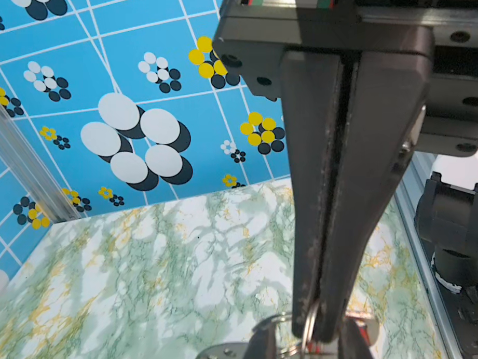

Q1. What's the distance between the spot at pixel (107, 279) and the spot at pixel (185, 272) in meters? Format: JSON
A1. {"estimate_m": 0.141}

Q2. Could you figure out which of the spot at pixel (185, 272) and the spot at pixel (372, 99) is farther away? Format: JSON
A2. {"estimate": "spot at pixel (185, 272)"}

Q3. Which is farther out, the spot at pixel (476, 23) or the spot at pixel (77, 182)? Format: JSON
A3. {"estimate": "spot at pixel (77, 182)"}

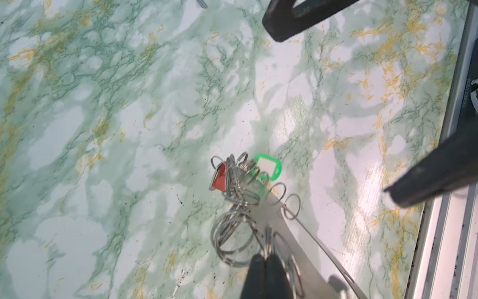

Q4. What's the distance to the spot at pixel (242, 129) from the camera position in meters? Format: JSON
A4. {"estimate_m": 0.335}

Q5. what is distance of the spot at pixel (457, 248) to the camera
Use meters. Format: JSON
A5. {"estimate_m": 0.292}

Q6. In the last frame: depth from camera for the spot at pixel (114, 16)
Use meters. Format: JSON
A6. {"estimate_m": 0.380}

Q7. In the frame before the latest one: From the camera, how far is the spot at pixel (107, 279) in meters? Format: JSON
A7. {"estimate_m": 0.655}

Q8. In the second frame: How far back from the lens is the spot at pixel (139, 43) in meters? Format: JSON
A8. {"estimate_m": 0.369}

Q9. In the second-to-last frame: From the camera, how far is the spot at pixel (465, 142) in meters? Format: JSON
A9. {"estimate_m": 0.122}

